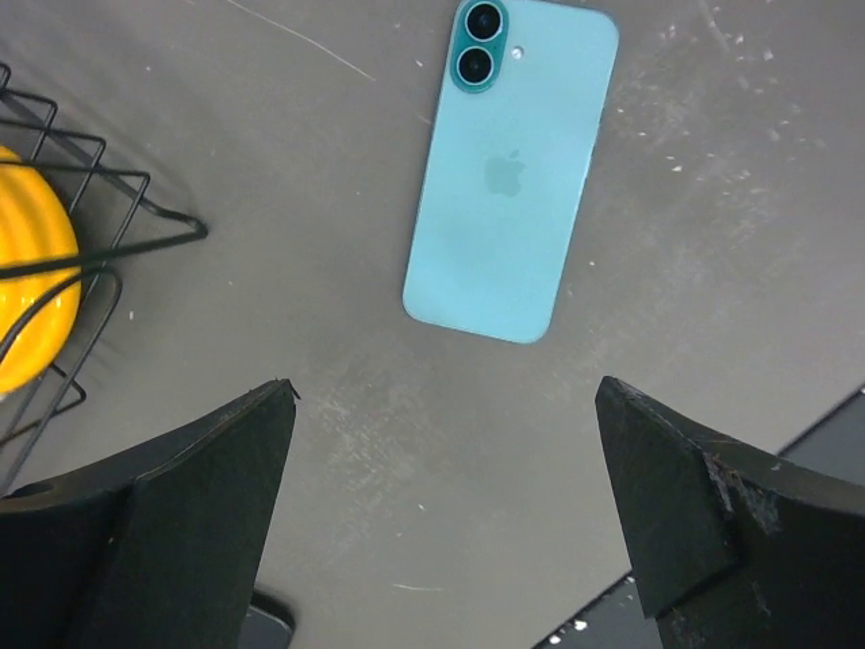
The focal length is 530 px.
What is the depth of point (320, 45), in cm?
23.9
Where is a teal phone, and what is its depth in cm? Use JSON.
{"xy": [530, 61], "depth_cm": 22.5}
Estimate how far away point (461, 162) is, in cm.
24.0
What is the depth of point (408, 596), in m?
0.30
